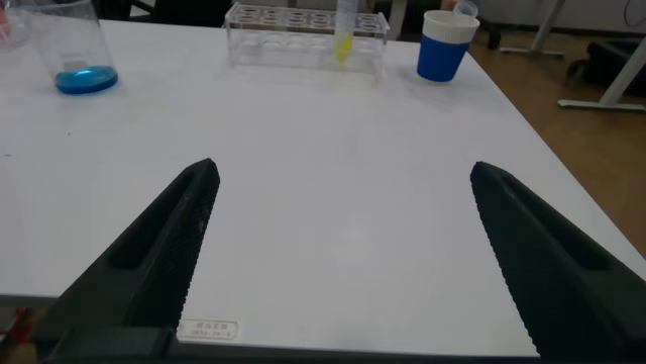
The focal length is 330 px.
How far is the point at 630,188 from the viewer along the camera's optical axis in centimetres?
152.0

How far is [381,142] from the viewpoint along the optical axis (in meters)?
0.390

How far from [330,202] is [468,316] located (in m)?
0.148

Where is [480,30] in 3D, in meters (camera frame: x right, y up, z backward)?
(1.508, 1.449, -3.052)

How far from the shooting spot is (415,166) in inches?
14.28

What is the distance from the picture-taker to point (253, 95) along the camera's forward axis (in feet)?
1.476

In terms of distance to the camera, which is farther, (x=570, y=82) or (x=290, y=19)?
(x=570, y=82)

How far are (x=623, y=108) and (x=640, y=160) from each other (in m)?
0.553

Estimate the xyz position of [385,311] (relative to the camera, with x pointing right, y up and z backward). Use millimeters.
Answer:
(47, -92, -237)

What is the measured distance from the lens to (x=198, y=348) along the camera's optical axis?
21.0cm

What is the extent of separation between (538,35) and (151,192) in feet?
10.598

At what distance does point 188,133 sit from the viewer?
0.376m

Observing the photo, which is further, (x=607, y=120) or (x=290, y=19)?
(x=607, y=120)

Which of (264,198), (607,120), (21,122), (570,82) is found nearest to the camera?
(264,198)

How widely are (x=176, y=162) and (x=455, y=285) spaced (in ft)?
0.947

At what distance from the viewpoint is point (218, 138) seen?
37.5 centimetres

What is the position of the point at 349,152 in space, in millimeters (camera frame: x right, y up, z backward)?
(33, 38, -373)

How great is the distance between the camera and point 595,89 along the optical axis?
2.281m

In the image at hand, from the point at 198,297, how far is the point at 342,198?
0.503ft

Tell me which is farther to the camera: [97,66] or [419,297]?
[97,66]

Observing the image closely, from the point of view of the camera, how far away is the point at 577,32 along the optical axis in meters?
3.212

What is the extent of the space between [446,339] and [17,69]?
0.627m

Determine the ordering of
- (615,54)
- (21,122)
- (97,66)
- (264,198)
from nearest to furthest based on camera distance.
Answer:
1. (264,198)
2. (21,122)
3. (97,66)
4. (615,54)
